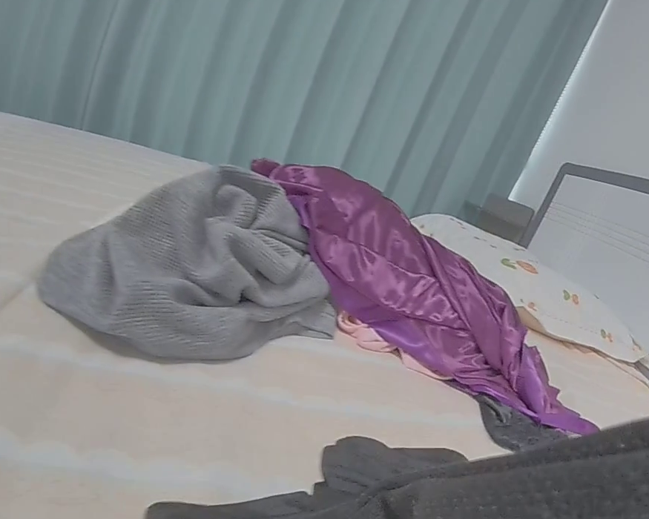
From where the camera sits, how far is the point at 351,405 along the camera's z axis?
259 millimetres

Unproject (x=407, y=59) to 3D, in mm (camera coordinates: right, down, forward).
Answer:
(278, -760, 1396)

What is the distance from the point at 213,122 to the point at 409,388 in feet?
4.525

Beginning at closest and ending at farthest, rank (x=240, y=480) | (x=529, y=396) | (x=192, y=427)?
1. (x=240, y=480)
2. (x=192, y=427)
3. (x=529, y=396)

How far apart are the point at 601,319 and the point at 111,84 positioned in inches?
67.92

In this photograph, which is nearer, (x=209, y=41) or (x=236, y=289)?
(x=236, y=289)

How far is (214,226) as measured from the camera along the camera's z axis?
0.882 ft

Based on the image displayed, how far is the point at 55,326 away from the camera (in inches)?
9.30

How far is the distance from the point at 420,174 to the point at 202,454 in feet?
5.000

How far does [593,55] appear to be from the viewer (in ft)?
4.211

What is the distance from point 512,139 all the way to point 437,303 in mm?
1440

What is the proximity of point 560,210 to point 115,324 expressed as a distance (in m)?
1.286

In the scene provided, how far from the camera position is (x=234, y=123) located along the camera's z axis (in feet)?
4.749

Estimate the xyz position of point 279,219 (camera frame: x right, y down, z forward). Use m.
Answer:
(-0.036, -0.033, 0.320)

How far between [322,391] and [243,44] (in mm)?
1432

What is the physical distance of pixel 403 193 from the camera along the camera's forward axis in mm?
1583

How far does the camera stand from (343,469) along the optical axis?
0.603ft

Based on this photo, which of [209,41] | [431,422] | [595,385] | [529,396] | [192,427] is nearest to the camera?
[192,427]

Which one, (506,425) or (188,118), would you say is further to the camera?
(188,118)

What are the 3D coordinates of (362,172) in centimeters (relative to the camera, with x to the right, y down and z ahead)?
(14.0, -34.2, 152.7)

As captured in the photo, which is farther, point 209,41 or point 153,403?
point 209,41

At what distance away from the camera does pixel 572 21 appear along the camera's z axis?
1332 millimetres

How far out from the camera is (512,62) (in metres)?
1.413
